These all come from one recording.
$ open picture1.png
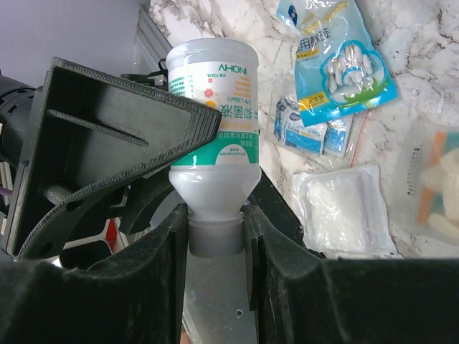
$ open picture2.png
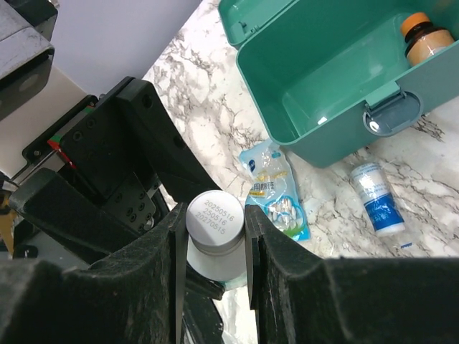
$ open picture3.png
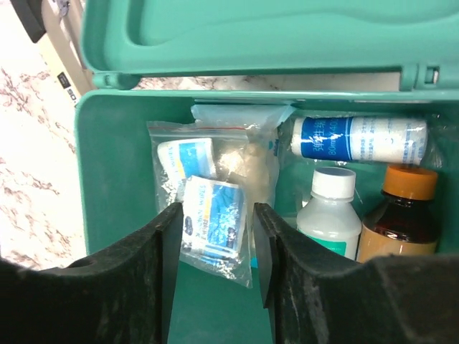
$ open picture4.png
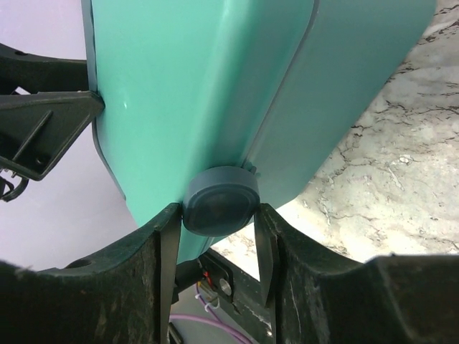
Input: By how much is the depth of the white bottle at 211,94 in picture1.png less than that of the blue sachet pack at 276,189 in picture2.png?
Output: 0.280 m
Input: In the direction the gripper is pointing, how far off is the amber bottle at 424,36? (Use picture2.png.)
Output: Roughly 0.227 m
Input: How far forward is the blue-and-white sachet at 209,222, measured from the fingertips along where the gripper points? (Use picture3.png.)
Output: Roughly 0.023 m
